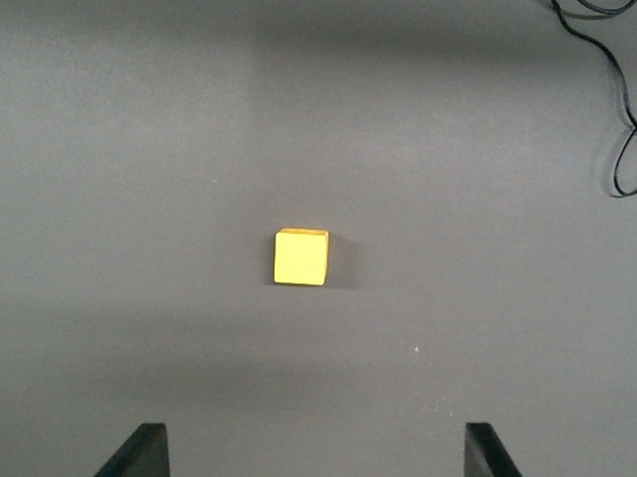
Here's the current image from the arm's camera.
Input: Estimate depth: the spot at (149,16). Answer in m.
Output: 0.531
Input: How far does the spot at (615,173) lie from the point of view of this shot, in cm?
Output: 52.4
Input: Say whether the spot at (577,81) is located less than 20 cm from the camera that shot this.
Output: no
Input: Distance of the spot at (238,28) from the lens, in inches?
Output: 20.8
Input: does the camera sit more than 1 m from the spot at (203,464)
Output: no
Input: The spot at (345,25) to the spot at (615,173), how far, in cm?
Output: 32.2
